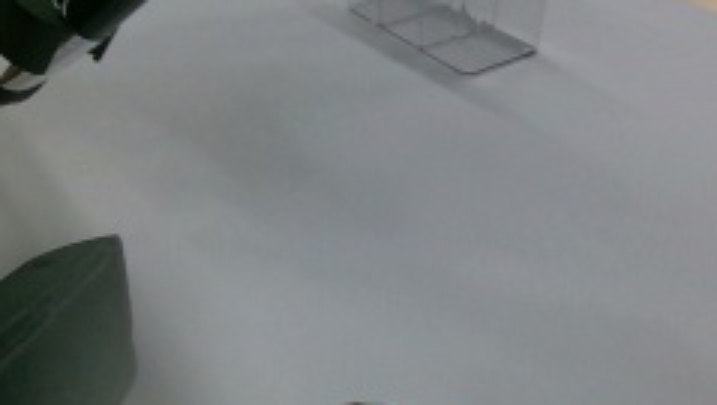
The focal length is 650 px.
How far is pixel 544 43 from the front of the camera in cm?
39.1

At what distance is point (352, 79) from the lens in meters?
0.36

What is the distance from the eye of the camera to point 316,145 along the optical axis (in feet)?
1.03

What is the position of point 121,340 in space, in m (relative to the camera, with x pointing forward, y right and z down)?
(0.083, -0.030, 0.017)

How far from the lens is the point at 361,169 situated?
29.5 cm

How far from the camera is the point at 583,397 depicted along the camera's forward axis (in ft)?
0.64

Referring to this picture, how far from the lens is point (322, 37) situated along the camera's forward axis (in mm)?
410

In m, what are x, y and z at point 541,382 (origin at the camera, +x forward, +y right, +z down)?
(0.200, 0.057, 0.056)

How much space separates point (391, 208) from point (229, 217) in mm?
67

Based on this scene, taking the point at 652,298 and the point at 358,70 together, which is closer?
the point at 652,298

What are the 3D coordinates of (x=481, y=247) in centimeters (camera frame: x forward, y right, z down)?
(25.0, 4.8, 1.7)

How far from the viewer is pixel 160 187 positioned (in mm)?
293

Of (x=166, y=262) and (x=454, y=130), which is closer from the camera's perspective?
(x=166, y=262)

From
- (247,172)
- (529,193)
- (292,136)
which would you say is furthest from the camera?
(292,136)

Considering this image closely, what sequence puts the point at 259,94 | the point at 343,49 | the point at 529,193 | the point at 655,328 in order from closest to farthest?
the point at 655,328 < the point at 529,193 < the point at 259,94 < the point at 343,49

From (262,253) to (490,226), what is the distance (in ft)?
0.30

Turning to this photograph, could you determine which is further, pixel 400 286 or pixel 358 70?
pixel 358 70

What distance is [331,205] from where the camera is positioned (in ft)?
0.91

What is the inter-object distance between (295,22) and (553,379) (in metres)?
0.31

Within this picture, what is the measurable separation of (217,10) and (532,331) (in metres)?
0.33

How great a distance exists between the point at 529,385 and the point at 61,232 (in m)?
0.19

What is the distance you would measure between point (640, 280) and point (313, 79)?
0.686 ft

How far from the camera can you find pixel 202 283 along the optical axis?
0.24 meters
